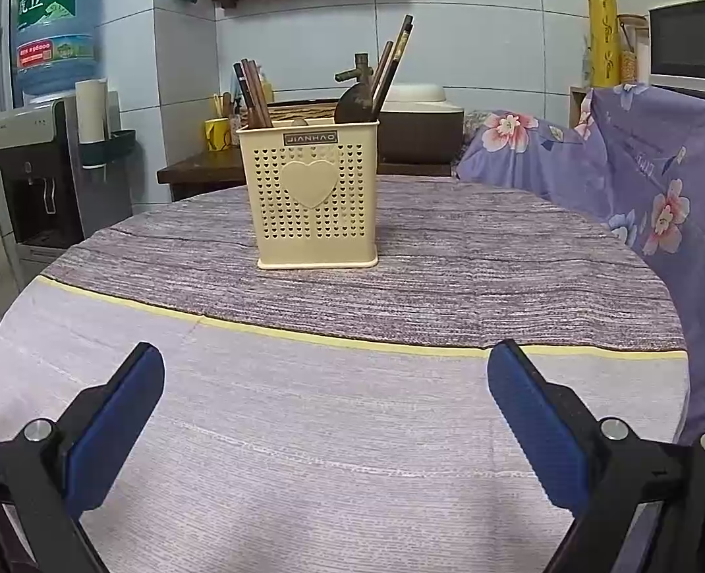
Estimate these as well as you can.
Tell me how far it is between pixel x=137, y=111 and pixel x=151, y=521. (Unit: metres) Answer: Around 1.177 metres
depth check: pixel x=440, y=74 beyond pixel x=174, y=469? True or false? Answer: True
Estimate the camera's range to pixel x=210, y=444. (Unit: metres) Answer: Around 0.230 metres
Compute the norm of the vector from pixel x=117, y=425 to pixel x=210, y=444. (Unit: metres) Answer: Around 0.170 metres
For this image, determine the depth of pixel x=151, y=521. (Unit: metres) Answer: Around 0.174 metres
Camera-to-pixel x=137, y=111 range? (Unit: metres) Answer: Around 1.002 metres
